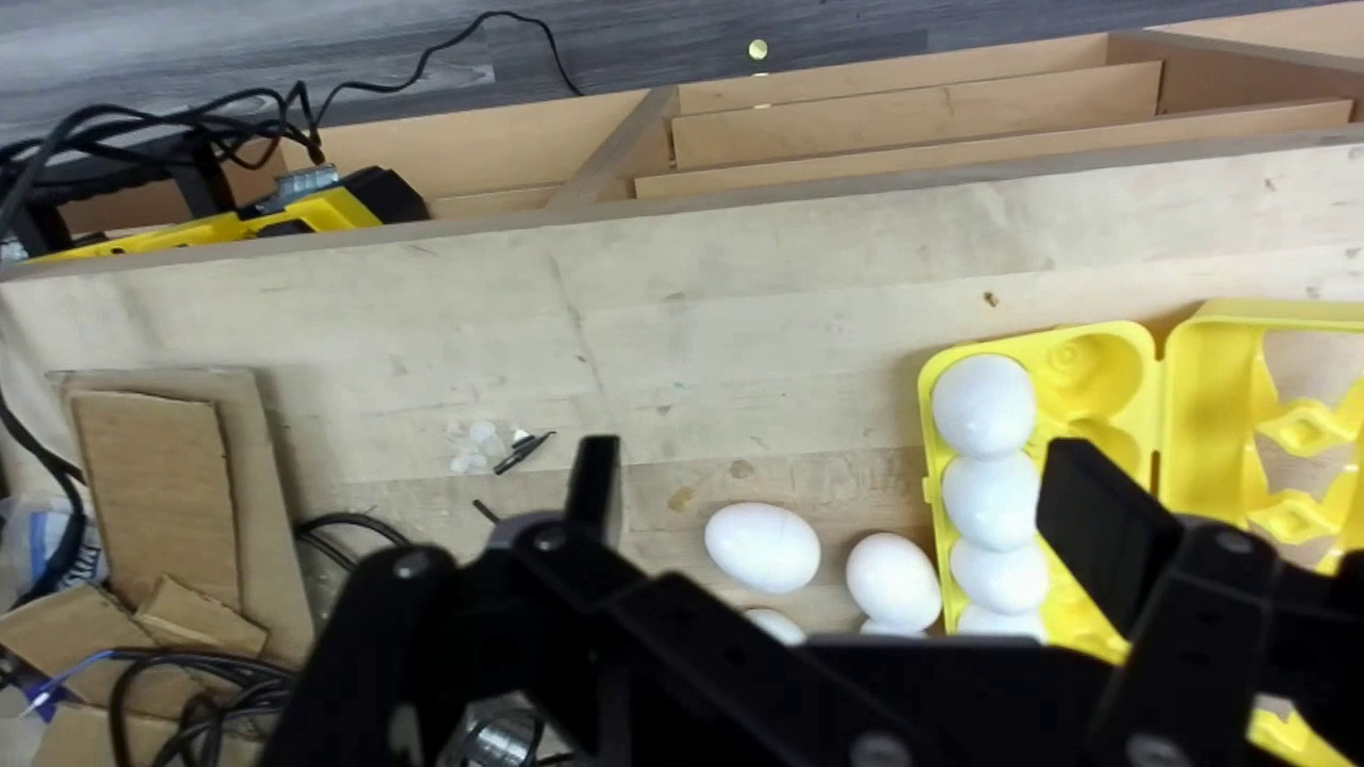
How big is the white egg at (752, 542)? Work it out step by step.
True span ≈ 6.2 cm
Edge pixels: (705, 527), (817, 564)
Span in pixels = √((817 - 705)² + (564 - 527)²) = 118 px
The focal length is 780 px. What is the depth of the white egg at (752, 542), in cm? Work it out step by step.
Depth = focal length · true span / span in pixels = 780 · 6.2 / 118 = 41.0 cm
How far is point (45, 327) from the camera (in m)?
0.418
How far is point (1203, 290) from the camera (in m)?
0.360
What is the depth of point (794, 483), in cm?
42.6
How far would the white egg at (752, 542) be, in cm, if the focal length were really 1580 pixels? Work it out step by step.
Depth = focal length · true span / span in pixels = 1580 · 6.2 / 118 = 83.0 cm
